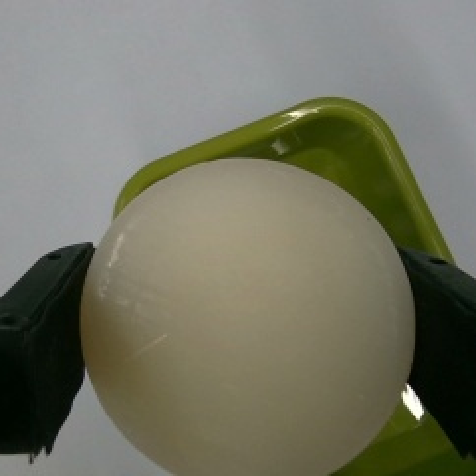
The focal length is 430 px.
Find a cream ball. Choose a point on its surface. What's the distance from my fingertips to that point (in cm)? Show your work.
Where the fingertips would meet: pixel (229, 262), depth ≈ 11.2 cm
Cream ball: pixel (250, 322), depth ≈ 7.2 cm
Ahead = object depth - fingertip depth = 7.2 - 11.2 = -4.0 cm
Right of the fingertips ≈ 0.0 cm
Down from the fingertips ≈ 0.8 cm
Distance = sqrt(ahead^2 + right^2 + down^2) = sqrt((-4.0)^2 + 0.0^2 + 0.8^2) = 4.1 cm
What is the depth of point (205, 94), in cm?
17.5
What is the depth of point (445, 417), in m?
0.074
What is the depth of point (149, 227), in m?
0.077
